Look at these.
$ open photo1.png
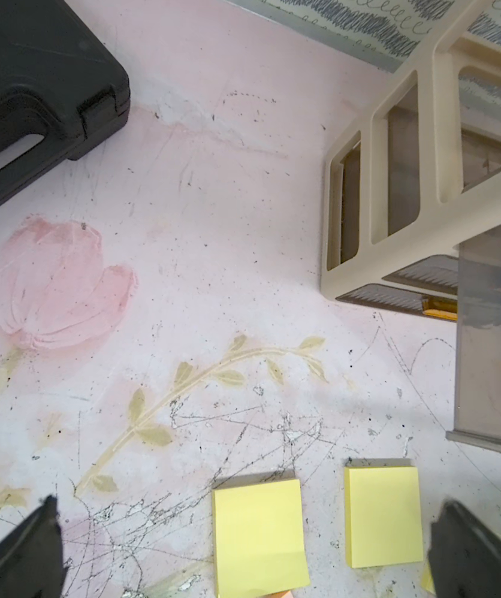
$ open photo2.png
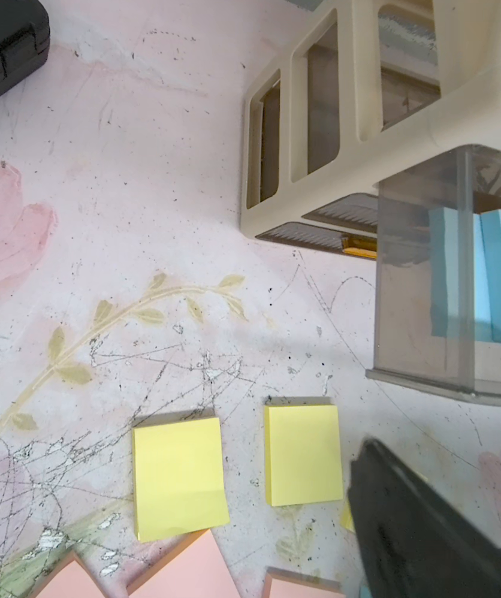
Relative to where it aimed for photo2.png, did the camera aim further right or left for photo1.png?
left
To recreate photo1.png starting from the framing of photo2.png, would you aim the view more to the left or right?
left
